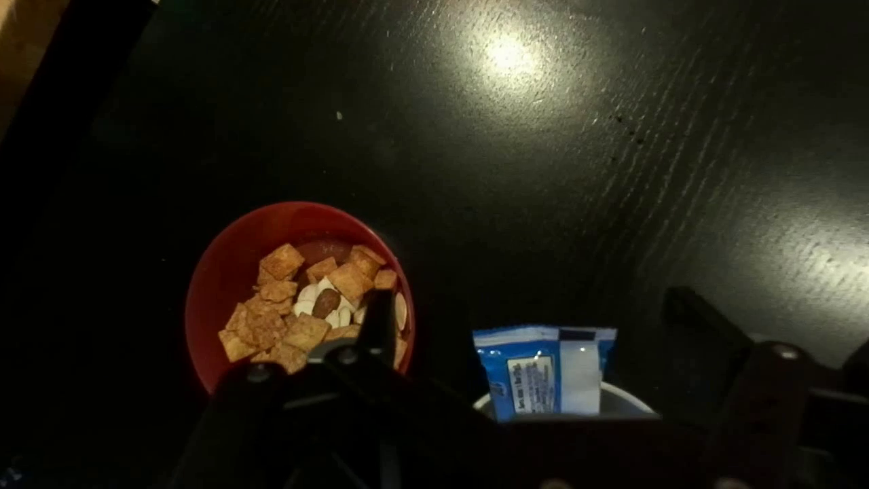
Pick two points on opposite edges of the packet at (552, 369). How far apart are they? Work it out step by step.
Physical size ~ 4.4 cm
Edge pixels: (486, 375), (605, 366)
Apparent size = sqrt((605 - 486)**2 + (375 - 366)**2) = 119 px
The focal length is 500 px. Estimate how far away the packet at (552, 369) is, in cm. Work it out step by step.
Distance from the camera = focal length * physical size / apparent size = 500 * 4.4 / 119 = 18.5 cm
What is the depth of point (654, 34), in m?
0.27
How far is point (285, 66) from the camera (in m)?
0.29
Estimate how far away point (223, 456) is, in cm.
8.5
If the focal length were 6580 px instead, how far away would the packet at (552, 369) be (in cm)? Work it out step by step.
Distance from the camera = focal length * physical size / apparent size = 6580 * 4.4 / 119 = 243.3 cm
